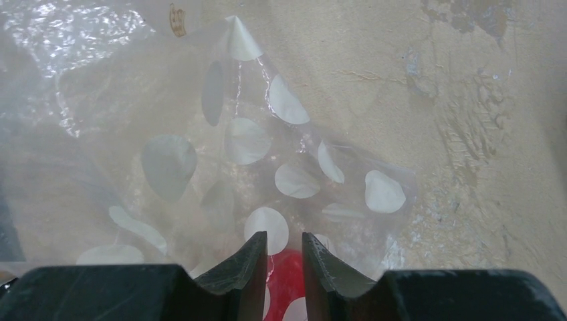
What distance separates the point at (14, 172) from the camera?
Somewhere near 23.9 cm.
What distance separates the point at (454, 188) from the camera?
Somewhere near 23.8 cm.
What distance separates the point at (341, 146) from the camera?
Somewhere near 24.0 cm.
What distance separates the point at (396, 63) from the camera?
Somewhere near 24.2 cm.
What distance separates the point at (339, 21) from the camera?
Somewhere near 24.3 cm.
